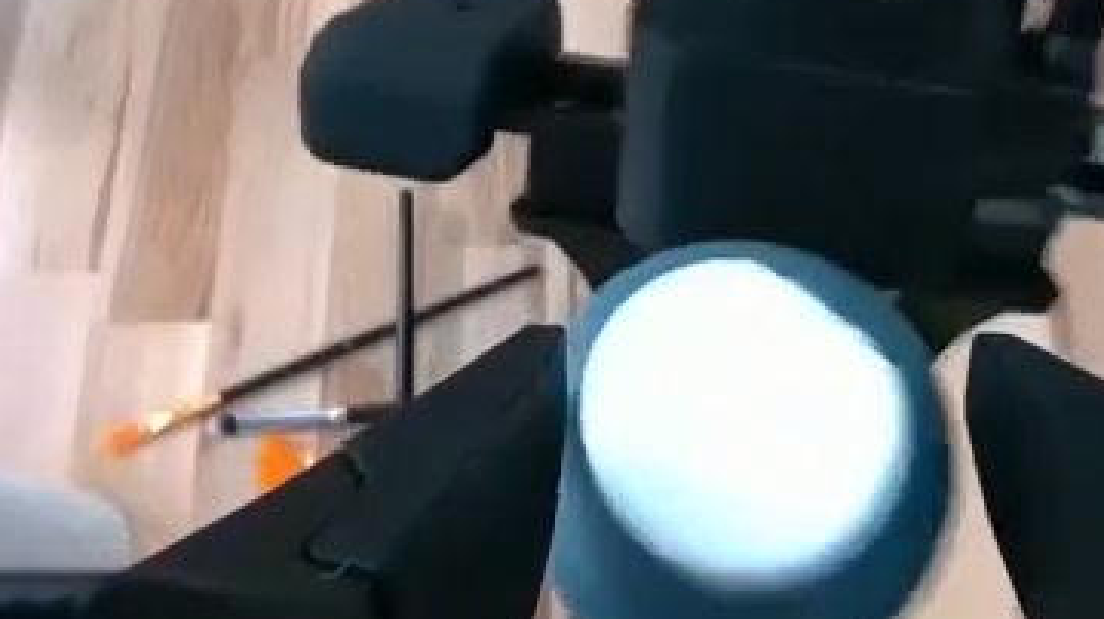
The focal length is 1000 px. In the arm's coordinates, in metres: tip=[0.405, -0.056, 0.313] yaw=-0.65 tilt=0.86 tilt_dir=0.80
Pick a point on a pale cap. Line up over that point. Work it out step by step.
Pale cap: at (740, 424)
Spot straight below the gripper: (776, 393)
Offset right in the image ≈ -0.008 m
Offset up in the image ≈ -0.011 m
Image right, in the arm's axes = (cos(yaw), sin(yaw)) = (cos(-0.65), sin(-0.65)) = (0.796, -0.605)
Image up, in the arm's axes = (-sin(yaw), cos(yaw)) = (0.605, 0.796)
Move = offset right * image right + offset up * image up = -0.008 * (0.796, -0.605) + (-0.011) * (0.605, 0.796) = (-0.013, -0.004) m
Goal = tip + move = (0.405, -0.056) + (-0.013, -0.004) = (0.392, -0.060) m
Distance to move = sqrt((-0.013)^2 + (-0.004)^2) = 0.014 m
Lined up to begin with (within 0.02 m)? 0.014 < 0.02, so yes
